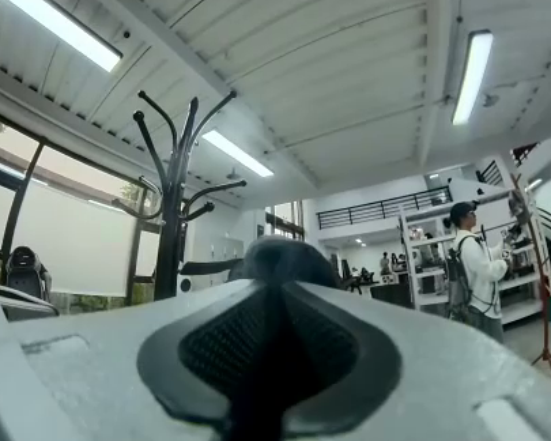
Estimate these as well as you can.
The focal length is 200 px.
Estimate the real-world distance between pixel 102,294 and pixel 267,74. (Unit: m) Leave out the unit. 3.53
Next: pixel 381,80 or pixel 102,294, which is closer to the camera? pixel 381,80
Does pixel 306,162 sit beyond the 2 meters mark from the camera? (Y/N) Y
What depth does the camera see pixel 267,74 at in m? Leave out the unit. 1.56
How much distance separates the camera from pixel 246,132 in m? Leave out the unit. 2.39
How far into the scene is pixel 414,298, counting from the camera in m? Leave out the unit. 2.36
